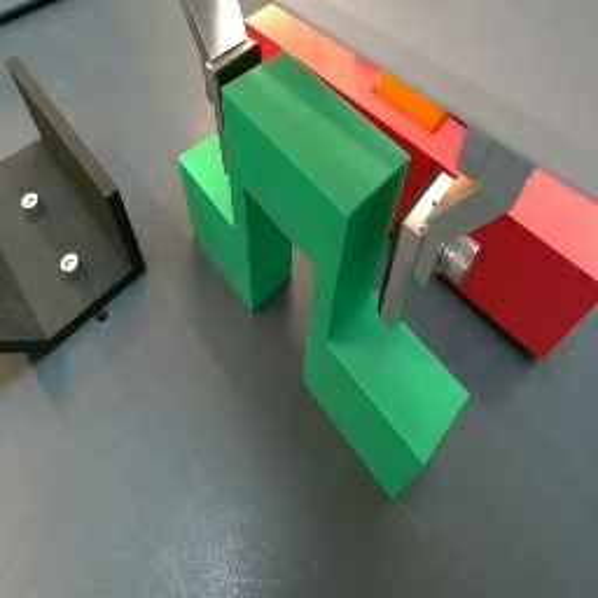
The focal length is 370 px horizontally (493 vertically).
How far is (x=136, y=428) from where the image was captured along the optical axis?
0.175 metres

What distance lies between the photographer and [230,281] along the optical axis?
21.1 centimetres

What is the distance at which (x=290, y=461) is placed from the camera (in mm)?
171

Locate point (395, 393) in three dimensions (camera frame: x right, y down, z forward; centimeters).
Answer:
(4.0, 2.7, 13.9)

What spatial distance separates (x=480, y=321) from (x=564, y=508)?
77 mm

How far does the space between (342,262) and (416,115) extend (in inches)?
4.43

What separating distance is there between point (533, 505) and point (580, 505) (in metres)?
0.022

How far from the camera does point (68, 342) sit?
0.193 metres

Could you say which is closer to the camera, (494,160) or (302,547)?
(494,160)

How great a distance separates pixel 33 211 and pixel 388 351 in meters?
0.216

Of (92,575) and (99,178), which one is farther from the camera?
(99,178)

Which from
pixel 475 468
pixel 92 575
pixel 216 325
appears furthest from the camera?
pixel 216 325

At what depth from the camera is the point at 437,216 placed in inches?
3.90

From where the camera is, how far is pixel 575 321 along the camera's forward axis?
0.553 feet

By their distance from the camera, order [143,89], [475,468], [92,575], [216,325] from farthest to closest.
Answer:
1. [143,89]
2. [216,325]
3. [475,468]
4. [92,575]

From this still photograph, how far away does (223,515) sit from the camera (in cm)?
16.0

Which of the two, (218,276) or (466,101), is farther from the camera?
(218,276)

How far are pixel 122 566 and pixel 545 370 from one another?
8.65 inches

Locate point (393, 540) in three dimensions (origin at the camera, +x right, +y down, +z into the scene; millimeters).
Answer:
(44, 79, 158)

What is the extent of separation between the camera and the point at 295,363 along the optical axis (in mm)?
192

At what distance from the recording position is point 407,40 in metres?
0.070

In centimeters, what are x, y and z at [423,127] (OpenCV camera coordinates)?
(7.0, -6.9, 19.4)

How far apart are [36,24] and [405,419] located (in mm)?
397
